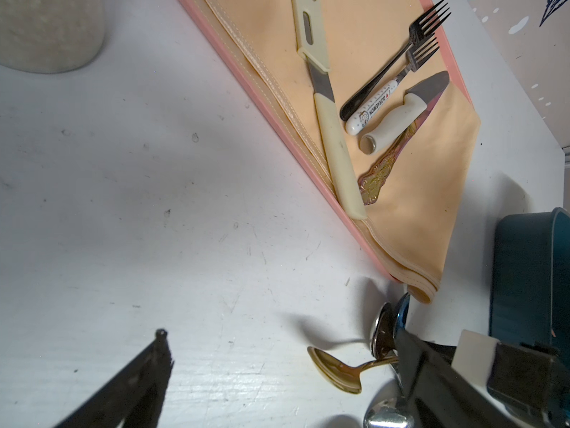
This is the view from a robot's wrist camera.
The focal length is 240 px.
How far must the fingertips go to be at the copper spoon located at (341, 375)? 136 mm
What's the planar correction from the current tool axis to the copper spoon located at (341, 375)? right: 47 mm and down: 115 mm
